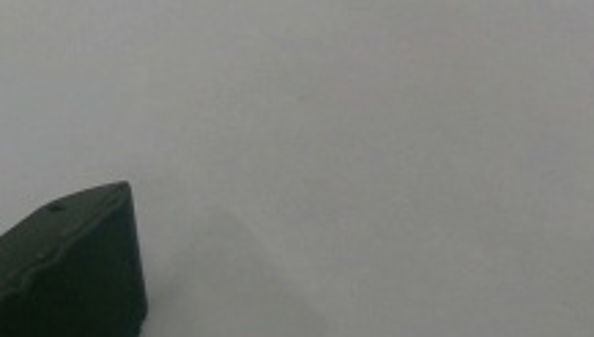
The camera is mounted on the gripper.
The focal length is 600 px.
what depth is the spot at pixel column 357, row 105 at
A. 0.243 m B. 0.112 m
B.
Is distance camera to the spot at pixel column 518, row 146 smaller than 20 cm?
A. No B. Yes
B.
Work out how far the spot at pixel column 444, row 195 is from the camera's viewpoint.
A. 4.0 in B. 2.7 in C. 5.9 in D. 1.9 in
A.
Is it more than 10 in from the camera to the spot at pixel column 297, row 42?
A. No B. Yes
A.
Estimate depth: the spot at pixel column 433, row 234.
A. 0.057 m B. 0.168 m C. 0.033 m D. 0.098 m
D.
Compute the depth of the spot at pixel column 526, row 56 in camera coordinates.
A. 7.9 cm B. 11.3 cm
B.
